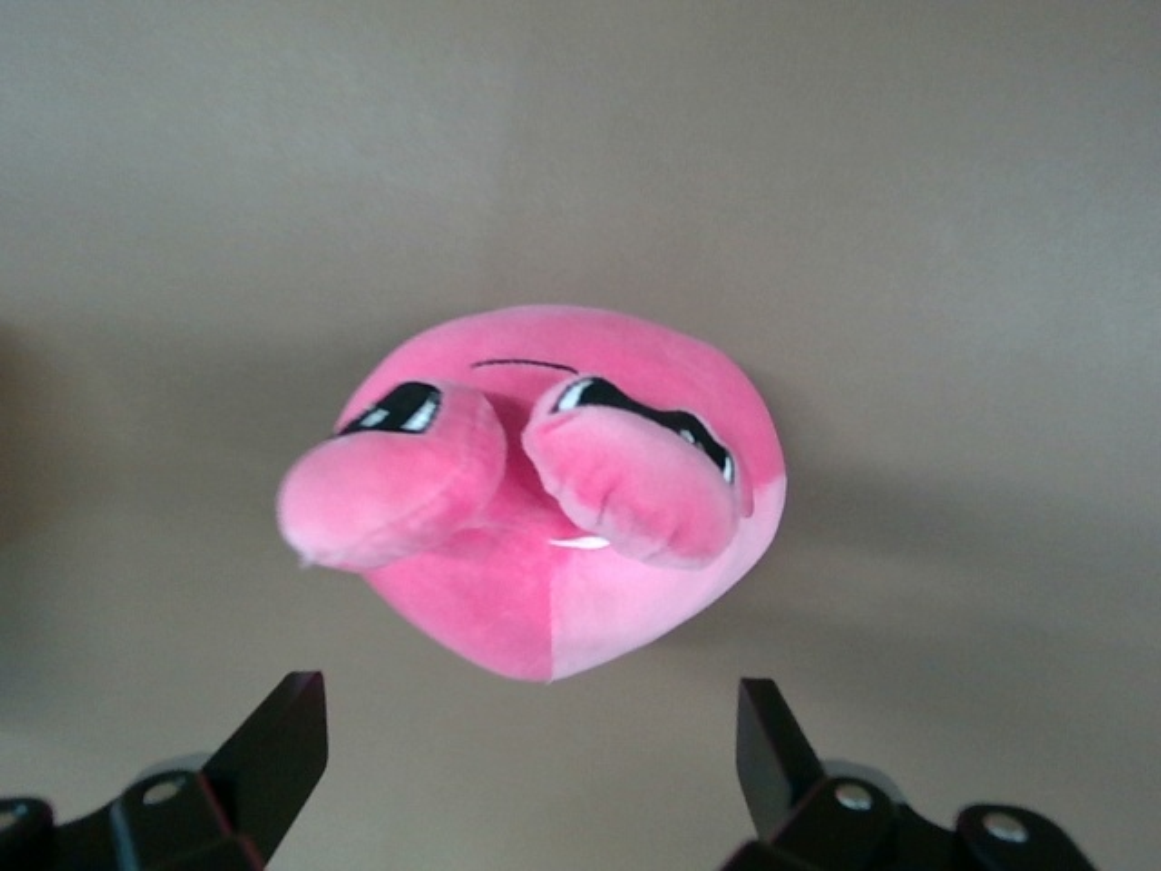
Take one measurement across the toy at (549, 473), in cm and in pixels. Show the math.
True size ≈ 13.8 cm
Opposite edges: (447, 645), (641, 319)
Apparent size = √((641 − 447)² + (645 − 319)²) = 379 px
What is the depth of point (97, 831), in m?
0.10
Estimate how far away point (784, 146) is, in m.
0.32
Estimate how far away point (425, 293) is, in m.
0.35
